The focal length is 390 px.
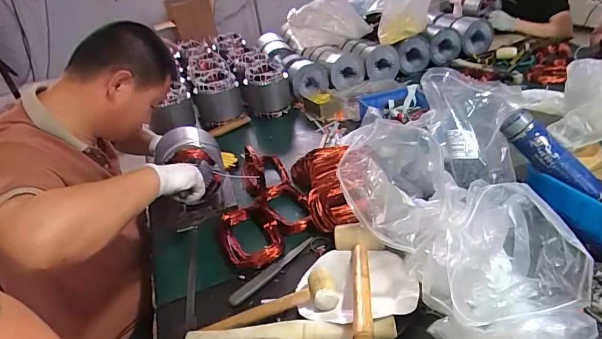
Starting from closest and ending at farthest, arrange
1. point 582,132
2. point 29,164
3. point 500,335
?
point 500,335, point 29,164, point 582,132

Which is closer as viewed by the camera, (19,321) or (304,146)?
(19,321)

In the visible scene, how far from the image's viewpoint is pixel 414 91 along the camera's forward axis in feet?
4.341

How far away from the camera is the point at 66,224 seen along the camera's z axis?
57.4 cm

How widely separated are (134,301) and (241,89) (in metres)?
0.843

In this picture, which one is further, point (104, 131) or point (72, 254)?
point (104, 131)

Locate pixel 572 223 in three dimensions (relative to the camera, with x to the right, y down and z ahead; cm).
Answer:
(52.7, 10.4, 73.8)

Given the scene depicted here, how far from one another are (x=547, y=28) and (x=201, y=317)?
1985mm

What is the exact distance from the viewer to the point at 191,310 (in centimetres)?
74.2

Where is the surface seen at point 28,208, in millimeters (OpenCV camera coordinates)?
(-396, 57, 583)

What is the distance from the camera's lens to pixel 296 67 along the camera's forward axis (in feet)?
5.257

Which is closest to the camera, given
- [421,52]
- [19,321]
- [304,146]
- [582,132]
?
[19,321]

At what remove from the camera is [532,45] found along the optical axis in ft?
5.704

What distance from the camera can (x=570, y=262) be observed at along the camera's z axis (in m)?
0.519

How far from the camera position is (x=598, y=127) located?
0.826 m

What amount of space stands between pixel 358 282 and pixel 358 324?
10.5cm

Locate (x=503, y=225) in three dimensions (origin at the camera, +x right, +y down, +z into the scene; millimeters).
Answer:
(284, 79, 536)

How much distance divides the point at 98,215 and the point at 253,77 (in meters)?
0.907

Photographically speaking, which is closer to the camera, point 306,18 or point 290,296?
point 290,296

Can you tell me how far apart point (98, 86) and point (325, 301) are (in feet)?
2.114

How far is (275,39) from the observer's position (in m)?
1.914

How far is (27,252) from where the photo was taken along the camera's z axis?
540mm

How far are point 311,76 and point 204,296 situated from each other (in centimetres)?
97.4
